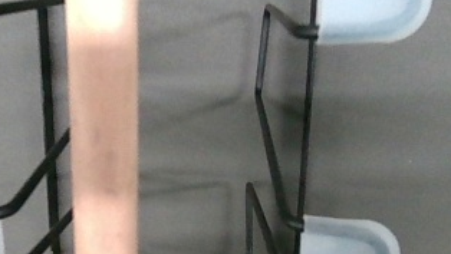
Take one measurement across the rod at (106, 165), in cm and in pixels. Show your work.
True span ≈ 1.2 cm
Opposite edges: (71, 165), (137, 165)
Apparent span = 137 - 71 = 66 px
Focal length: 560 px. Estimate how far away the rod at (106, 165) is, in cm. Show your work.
Distance from the camera = focal length * true span / apparent span = 560 * 1.2 / 66 = 10.2 cm
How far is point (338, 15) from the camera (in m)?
0.123
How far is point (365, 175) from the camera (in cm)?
28.8
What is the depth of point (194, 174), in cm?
29.2
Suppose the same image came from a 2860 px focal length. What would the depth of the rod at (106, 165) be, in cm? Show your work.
Distance from the camera = focal length * true span / apparent span = 2860 * 1.2 / 66 = 52.0 cm
